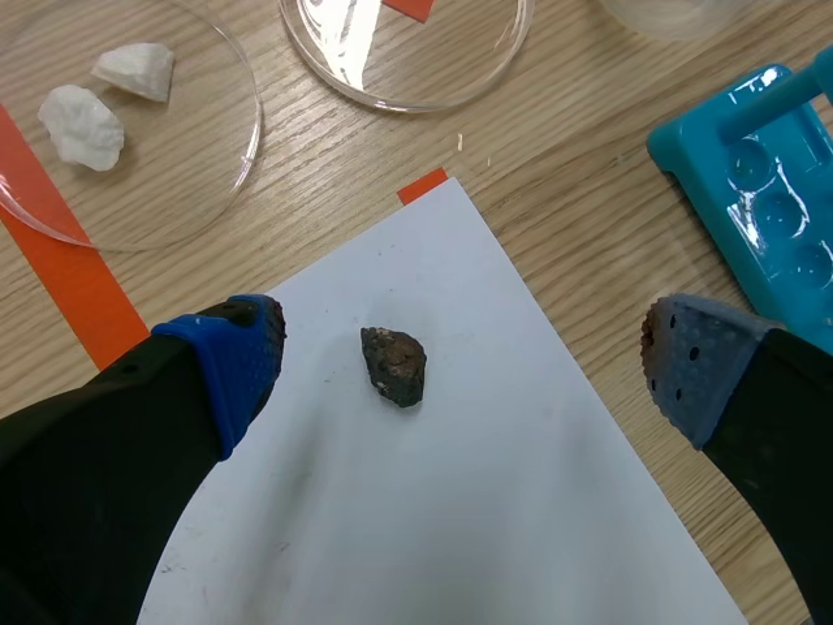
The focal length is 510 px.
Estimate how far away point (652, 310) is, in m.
0.112
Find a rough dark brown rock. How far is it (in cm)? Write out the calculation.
Pixel: (395, 354)
Edges: (393, 331), (393, 401)
Size in the image = 401 - 331 = 70 px
True size ≈ 2.4 cm
Distance from the camera = focal length · true size / size in the image = 510 · 2.4 / 70 = 17.5 cm
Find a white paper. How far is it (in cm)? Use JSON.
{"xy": [496, 501], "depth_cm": 18.0}
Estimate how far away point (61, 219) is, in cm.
16.8
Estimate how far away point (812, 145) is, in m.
0.188
